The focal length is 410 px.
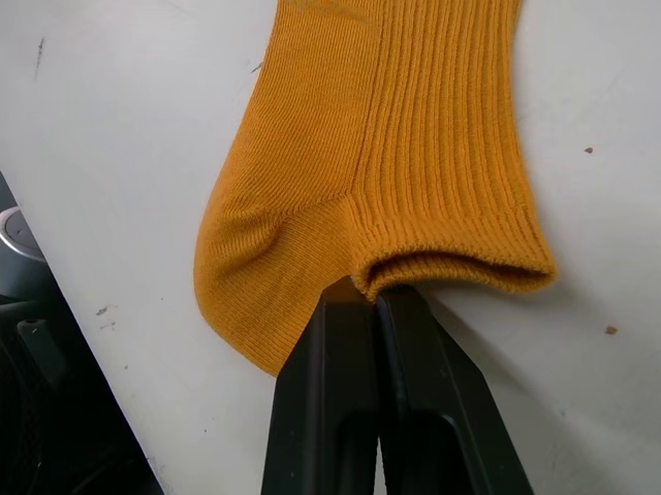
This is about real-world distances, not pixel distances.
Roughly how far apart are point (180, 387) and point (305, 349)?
6.9 centimetres

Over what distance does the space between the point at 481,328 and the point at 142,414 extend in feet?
0.339

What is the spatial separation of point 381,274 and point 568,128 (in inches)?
2.21

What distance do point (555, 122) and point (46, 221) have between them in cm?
18.3

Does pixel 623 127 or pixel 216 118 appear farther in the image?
pixel 216 118

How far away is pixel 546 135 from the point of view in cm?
9.2

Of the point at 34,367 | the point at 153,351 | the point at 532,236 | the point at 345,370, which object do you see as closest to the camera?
the point at 345,370

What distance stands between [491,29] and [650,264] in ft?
0.220

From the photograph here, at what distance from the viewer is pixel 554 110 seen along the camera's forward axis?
0.309 feet

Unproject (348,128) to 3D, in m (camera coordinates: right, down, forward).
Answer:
(0.005, -0.032, 0.110)

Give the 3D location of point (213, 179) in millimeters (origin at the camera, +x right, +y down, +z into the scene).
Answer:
(-37, -21, 127)

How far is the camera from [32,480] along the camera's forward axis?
0.195m

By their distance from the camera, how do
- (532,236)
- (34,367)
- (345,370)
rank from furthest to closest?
1. (34,367)
2. (532,236)
3. (345,370)

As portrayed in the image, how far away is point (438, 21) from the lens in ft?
0.349

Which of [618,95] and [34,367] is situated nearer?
[618,95]

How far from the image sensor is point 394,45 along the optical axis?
0.364 ft

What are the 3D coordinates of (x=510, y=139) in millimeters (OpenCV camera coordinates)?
(42, -24, 93)

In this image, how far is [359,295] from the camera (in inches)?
3.14

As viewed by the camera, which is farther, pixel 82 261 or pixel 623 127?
pixel 82 261

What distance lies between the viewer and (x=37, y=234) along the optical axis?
0.536ft

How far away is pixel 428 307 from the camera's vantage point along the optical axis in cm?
7.4

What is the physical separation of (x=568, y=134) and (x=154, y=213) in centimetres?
12.5

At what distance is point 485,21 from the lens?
0.102 metres
